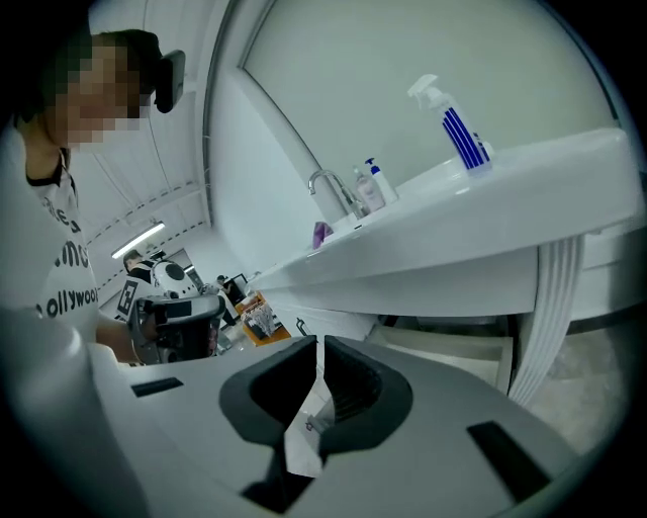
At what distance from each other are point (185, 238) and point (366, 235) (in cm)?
513.9

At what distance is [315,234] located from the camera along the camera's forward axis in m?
0.81

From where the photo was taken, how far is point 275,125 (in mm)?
783

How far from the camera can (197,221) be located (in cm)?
348.5

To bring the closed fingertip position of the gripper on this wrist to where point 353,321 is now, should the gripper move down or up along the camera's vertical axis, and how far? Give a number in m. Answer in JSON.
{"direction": "down", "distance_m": 0.074}

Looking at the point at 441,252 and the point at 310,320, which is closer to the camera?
the point at 441,252

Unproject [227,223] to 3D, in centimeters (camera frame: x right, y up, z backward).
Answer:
(-177.6, 75.0, -264.0)

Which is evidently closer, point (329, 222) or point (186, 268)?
point (329, 222)

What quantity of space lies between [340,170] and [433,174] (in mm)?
552

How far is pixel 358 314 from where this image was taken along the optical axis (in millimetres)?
308

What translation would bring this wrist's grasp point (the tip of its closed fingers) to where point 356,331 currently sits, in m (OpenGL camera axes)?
(0.087, -0.101, -0.209)

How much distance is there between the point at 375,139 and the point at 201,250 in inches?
186.68

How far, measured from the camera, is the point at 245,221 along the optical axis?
6.048ft

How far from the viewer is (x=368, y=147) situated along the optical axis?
2.070 feet

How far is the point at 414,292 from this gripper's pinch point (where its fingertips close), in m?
0.13

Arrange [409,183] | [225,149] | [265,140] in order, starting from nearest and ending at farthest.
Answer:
[409,183] → [265,140] → [225,149]

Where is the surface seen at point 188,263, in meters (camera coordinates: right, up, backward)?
(-3.770, -0.046, -3.581)

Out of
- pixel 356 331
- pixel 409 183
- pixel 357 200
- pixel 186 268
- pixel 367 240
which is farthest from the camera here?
pixel 186 268

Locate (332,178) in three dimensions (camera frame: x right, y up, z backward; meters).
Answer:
(0.075, 0.517, -0.874)

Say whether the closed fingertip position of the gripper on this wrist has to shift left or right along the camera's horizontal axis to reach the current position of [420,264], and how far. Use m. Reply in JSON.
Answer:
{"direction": "right", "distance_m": 0.085}

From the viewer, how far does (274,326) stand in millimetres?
1114

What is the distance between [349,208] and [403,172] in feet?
1.26

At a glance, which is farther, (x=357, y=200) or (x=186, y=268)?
(x=186, y=268)

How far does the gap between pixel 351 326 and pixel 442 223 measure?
28.6 centimetres

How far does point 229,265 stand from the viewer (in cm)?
396.7

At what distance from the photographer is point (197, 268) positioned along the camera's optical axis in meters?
3.57

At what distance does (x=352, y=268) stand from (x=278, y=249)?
1.46m
